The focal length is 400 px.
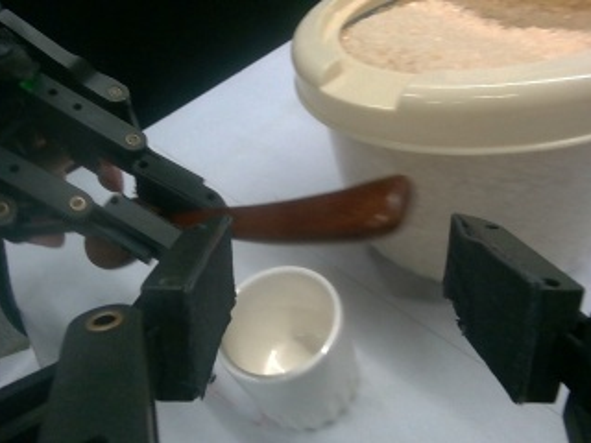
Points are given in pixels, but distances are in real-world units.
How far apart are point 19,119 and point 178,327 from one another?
137 mm

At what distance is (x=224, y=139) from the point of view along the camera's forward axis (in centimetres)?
46.2

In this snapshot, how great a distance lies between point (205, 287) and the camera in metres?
0.078

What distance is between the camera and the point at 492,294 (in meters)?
0.081

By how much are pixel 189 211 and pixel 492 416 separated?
0.179m

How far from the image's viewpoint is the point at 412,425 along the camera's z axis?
0.679 ft

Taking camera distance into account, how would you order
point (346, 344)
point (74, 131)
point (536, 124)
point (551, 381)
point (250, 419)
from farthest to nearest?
1. point (250, 419)
2. point (346, 344)
3. point (74, 131)
4. point (536, 124)
5. point (551, 381)

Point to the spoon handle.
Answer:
[320,211]

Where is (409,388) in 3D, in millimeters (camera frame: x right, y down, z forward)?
(63, 93, 220)

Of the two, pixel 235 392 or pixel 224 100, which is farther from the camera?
pixel 224 100

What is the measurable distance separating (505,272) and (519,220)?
12.2 cm

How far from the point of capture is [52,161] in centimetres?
18.2

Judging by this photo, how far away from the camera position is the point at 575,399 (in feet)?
0.226

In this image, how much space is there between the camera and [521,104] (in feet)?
0.446

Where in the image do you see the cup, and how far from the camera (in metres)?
(289, 349), 0.240 metres

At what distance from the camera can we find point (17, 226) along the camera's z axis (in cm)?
13.5

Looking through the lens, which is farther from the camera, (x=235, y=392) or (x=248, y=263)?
(x=248, y=263)

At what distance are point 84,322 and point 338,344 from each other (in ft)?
0.436

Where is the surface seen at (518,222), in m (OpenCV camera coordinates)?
(0.103, 0.000, 0.182)
